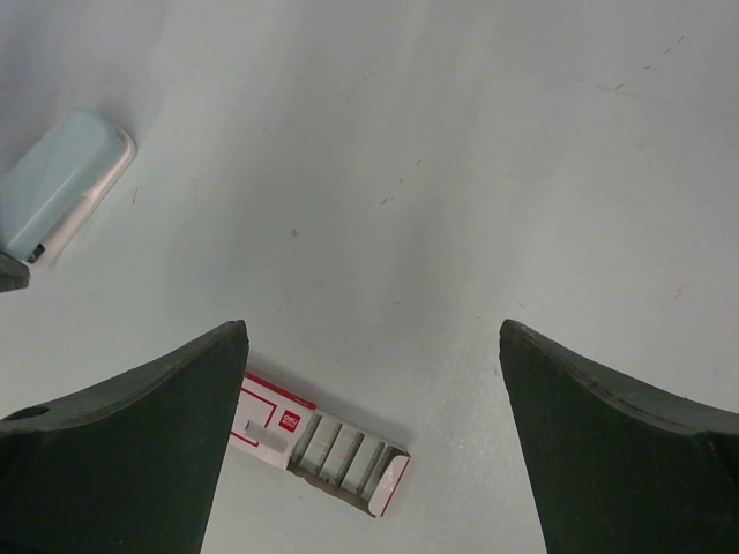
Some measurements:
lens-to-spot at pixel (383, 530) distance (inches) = 10
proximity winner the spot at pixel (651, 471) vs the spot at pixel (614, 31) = spot at pixel (651, 471)
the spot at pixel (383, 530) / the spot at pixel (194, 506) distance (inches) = 7
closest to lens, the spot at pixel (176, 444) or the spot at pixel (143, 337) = spot at pixel (176, 444)
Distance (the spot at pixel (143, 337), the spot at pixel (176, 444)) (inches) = 8
